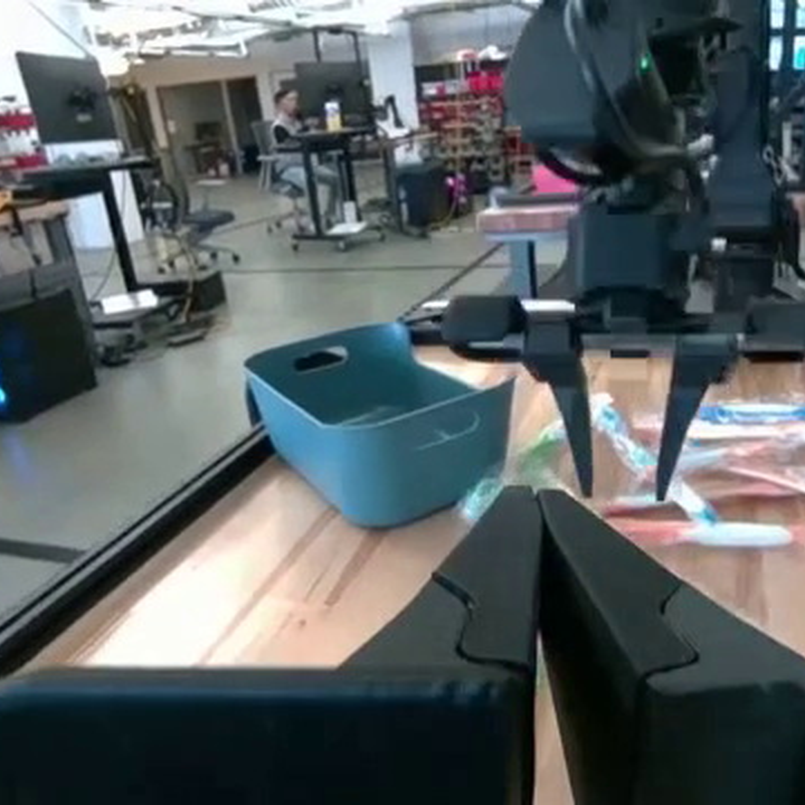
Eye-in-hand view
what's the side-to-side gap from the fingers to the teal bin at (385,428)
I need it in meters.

left: 0.063

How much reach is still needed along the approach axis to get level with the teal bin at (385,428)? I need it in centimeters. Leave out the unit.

30.7

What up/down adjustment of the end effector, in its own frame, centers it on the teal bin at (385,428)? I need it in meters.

down: 0.104

